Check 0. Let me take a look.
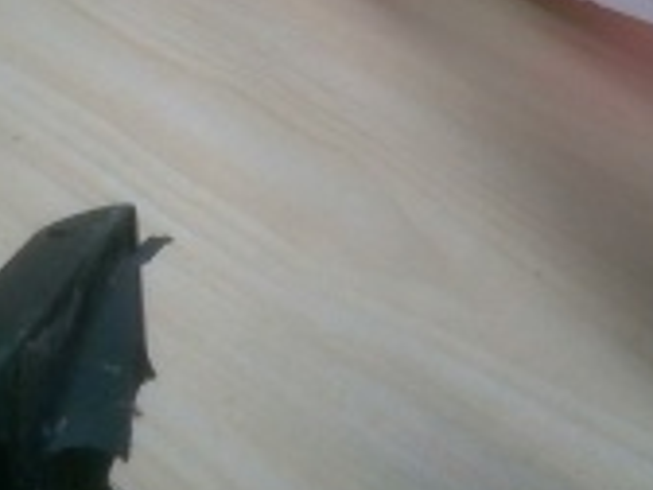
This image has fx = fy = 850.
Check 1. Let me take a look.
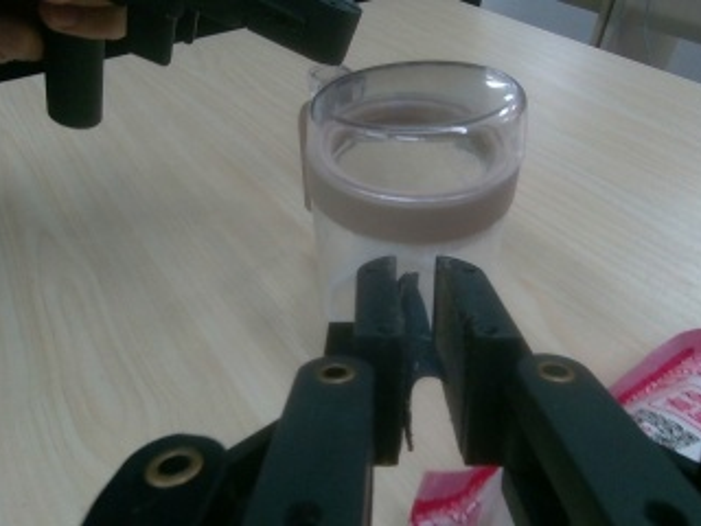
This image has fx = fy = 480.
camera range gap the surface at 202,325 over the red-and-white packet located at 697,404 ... 8 cm
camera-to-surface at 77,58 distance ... 22 cm
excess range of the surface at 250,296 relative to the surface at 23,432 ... 5 cm
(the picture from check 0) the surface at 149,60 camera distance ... 19 cm
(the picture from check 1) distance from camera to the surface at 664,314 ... 23 cm
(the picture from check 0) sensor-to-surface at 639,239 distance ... 16 cm
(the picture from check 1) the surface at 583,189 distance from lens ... 31 cm
